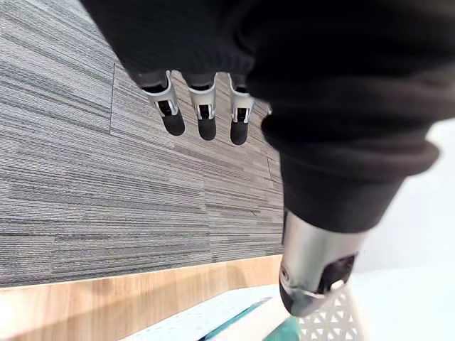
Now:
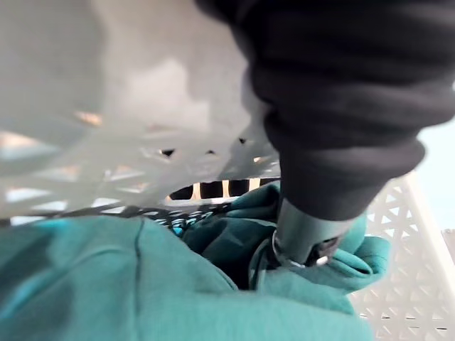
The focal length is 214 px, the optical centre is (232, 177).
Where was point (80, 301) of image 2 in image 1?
out of view
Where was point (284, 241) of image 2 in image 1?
on the gripper
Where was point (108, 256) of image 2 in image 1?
out of view
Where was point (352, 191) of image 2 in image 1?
on the gripper
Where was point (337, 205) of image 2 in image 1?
on the gripper
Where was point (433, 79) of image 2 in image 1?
on the gripper
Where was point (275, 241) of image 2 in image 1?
on the gripper
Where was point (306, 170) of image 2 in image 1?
on the gripper
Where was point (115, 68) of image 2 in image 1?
out of view
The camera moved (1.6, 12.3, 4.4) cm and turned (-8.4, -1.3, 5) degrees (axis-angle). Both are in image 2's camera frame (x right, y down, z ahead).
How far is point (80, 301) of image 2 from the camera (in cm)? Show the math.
In image 1: out of view, so can't triangulate
Depth ≈ 6.1 cm
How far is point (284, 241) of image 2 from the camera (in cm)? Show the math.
In image 1: it moves with the camera, so can't triangulate
Depth ≈ 9.0 cm
